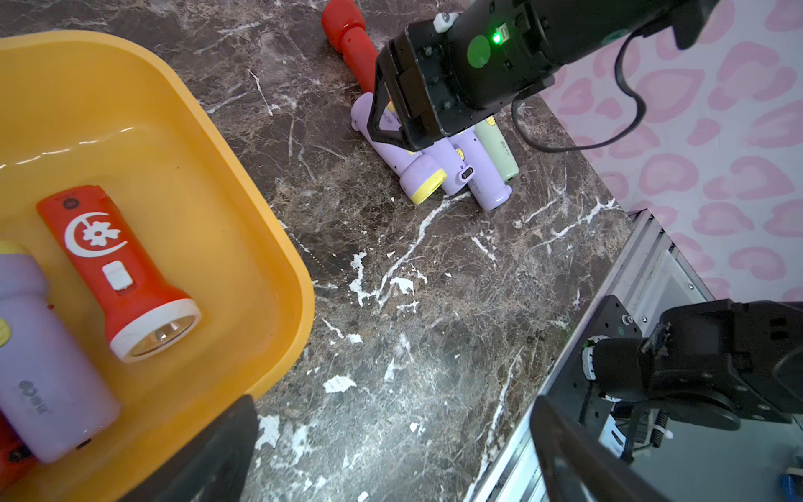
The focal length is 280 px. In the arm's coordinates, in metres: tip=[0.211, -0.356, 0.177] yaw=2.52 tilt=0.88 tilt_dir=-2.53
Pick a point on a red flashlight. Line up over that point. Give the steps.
Red flashlight: at (152, 312)
Going straight down, the gripper lands at: (322, 378)
Error right in the image ≈ -0.112 m
Error up in the image ≈ 0.040 m
Image right, in the arm's axes = (cos(yaw), sin(yaw)) = (cos(2.52), sin(2.52)) = (-0.813, 0.582)
Image up, in the arm's axes = (-sin(yaw), cos(yaw)) = (-0.582, -0.813)
Move = error right * image right + error up * image up = -0.112 * (-0.813, 0.582) + 0.040 * (-0.582, -0.813) = (0.068, -0.098) m
New position = tip + move = (0.211, -0.356) + (0.068, -0.098) = (0.279, -0.454) m
Length of the move = sqrt(0.068^2 + (-0.098)^2) = 0.119 m
Lined up before the move (within 0.02 m)? 0.119 >= 0.02, so no
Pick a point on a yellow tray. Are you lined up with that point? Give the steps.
Yellow tray: at (104, 121)
Going straight down, the gripper lands at: (322, 378)
Error right in the image ≈ -0.183 m
Error up in the image ≈ 0.179 m
Image right, in the arm's axes = (cos(yaw), sin(yaw)) = (cos(2.52), sin(2.52)) = (-0.813, 0.582)
Image up, in the arm's axes = (-sin(yaw), cos(yaw)) = (-0.582, -0.813)
Move = error right * image right + error up * image up = -0.183 * (-0.813, 0.582) + 0.179 * (-0.582, -0.813) = (0.045, -0.252) m
New position = tip + move = (0.211, -0.356) + (0.045, -0.252) = (0.256, -0.608) m
Length of the move = sqrt(0.045^2 + (-0.252)^2) = 0.256 m
Lined up (within 0.02 m)? 0.256 >= 0.02, so no
